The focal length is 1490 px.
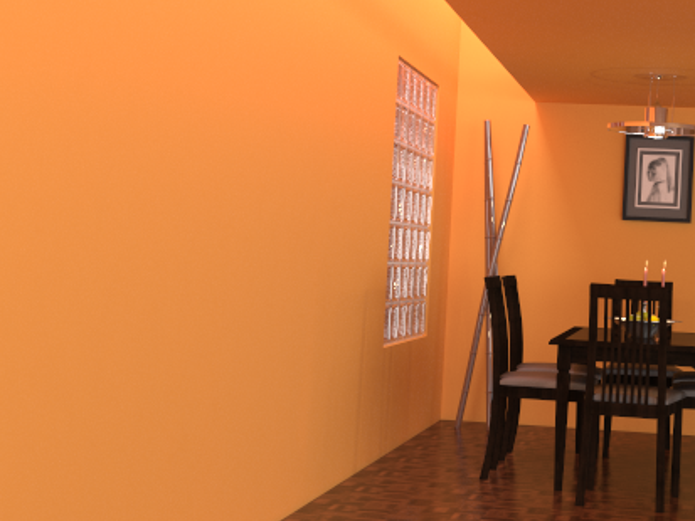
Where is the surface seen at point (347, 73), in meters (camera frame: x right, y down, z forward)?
(0.00, -0.68, 5.43)

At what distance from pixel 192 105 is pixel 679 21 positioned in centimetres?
198

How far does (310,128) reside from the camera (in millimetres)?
4948

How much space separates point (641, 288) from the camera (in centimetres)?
523

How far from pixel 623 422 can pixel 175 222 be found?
14.9ft

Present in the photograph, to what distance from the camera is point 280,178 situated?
4.62 metres

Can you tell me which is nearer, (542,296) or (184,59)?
(184,59)

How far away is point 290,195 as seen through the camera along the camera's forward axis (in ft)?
15.6

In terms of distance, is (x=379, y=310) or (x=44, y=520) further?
(x=379, y=310)

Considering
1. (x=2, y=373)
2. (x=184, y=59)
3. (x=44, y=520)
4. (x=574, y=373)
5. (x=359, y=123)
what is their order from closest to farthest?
(x=2, y=373) < (x=44, y=520) < (x=184, y=59) < (x=359, y=123) < (x=574, y=373)

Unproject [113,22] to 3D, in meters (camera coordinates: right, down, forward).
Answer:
(-0.50, -0.51, 3.26)

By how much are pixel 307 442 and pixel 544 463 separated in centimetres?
164

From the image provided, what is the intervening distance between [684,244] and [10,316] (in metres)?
5.39

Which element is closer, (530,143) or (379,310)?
(379,310)

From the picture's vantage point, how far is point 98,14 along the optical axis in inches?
125

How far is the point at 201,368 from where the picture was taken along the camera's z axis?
13.0ft

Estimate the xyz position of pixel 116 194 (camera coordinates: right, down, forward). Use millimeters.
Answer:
(-502, -147, 3336)

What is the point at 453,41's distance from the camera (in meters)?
7.74

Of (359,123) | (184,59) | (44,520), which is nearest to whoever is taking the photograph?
(44,520)

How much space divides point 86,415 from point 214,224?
35.6 inches

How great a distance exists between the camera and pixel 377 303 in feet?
20.3

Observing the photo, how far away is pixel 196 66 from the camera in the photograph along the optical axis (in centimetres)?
380

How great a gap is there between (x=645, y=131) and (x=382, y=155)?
4.00ft
